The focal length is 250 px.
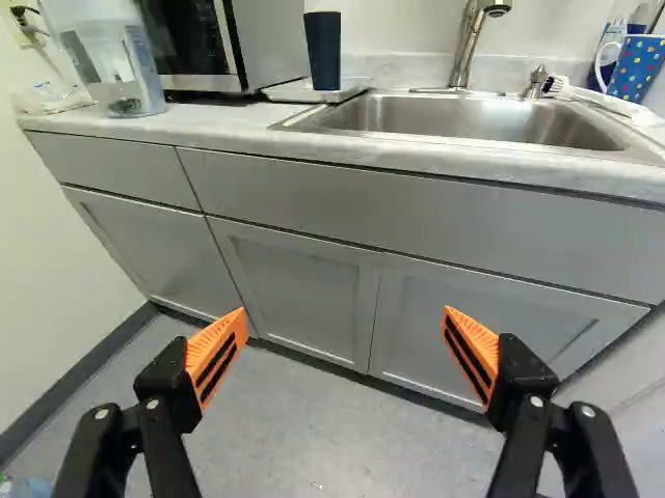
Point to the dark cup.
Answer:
[322,53]

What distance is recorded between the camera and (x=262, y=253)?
2.140ft

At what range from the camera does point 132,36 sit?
511 millimetres

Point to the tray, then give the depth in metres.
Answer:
(287, 93), 0.633 metres

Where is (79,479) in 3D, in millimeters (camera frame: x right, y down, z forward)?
(-87, 73, 78)

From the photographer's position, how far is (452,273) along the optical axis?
0.483 m

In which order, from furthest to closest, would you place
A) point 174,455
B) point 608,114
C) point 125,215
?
point 125,215
point 608,114
point 174,455

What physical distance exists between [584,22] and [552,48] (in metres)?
0.085

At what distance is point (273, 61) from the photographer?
66.9 cm

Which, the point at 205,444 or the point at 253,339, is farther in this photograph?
the point at 253,339

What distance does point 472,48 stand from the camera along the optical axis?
0.621m

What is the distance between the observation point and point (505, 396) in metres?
0.112

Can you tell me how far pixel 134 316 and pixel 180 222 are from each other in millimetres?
789

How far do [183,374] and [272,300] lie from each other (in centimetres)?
70.7

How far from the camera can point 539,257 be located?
0.403m

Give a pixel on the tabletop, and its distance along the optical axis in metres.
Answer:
(207,127), 0.483 metres

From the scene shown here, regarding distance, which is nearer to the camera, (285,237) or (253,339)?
(285,237)

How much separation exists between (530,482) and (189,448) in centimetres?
109.7

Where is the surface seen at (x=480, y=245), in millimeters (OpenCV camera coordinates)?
(239, -25, 426)

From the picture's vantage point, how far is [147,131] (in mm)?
526

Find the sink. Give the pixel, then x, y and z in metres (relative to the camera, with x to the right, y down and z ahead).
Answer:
[447,118], at (0.310, -0.414, 0.722)
